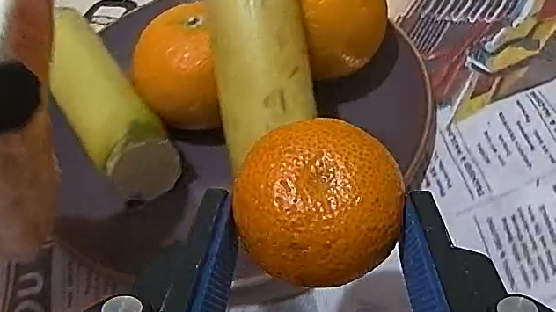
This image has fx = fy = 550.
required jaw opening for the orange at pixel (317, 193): 3.5 centimeters.
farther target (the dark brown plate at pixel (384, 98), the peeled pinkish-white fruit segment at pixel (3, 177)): The dark brown plate.
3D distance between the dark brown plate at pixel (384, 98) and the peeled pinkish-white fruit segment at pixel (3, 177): 16.8 centimeters.
